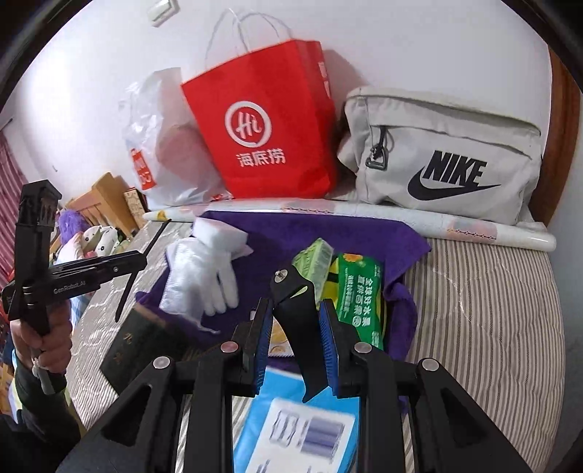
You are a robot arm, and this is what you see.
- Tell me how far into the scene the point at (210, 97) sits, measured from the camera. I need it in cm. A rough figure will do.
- 29 centimetres.
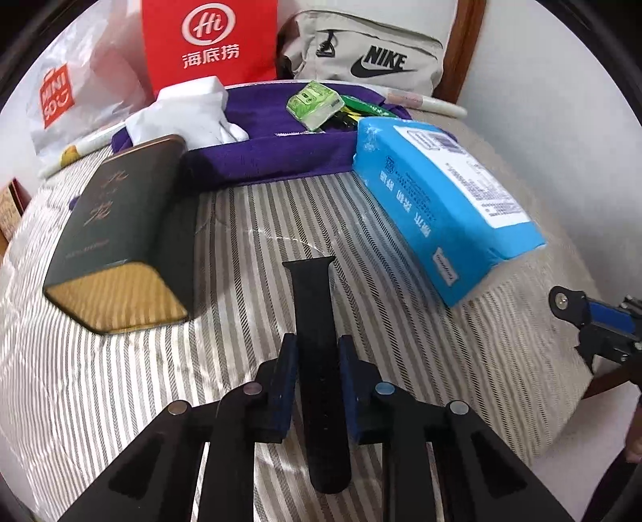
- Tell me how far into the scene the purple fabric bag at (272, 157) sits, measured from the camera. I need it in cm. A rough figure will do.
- 18 centimetres.
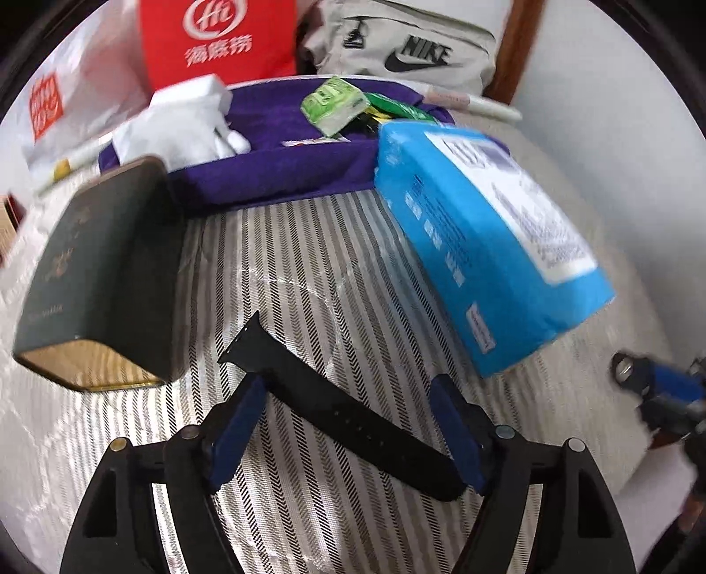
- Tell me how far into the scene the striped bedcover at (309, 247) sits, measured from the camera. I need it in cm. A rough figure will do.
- 16 centimetres.
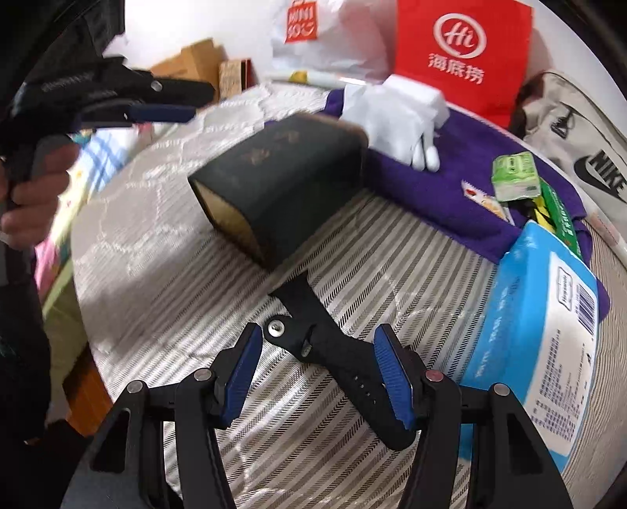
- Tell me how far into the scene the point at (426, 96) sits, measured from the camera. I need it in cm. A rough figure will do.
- 20 centimetres.
